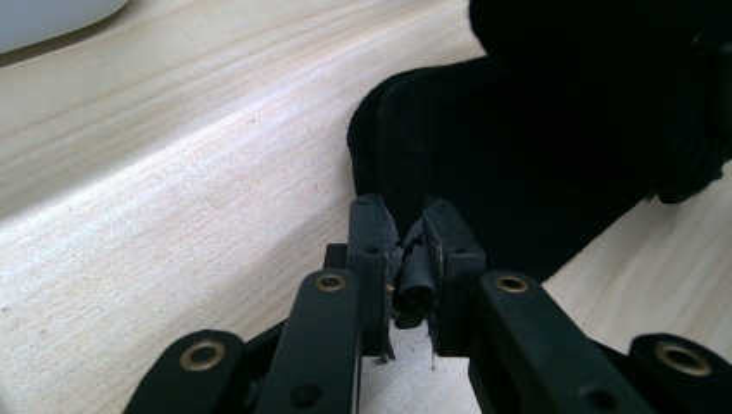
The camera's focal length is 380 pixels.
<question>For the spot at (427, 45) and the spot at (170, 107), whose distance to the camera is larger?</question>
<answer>The spot at (427, 45)</answer>
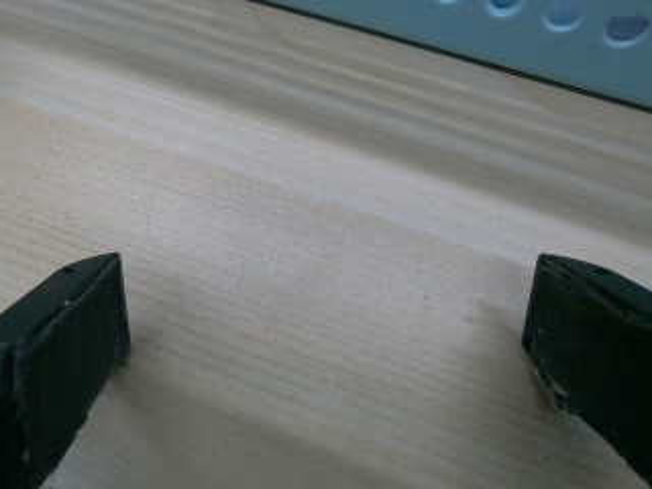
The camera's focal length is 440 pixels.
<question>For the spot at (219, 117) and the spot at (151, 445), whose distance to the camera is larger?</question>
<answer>The spot at (219, 117)</answer>
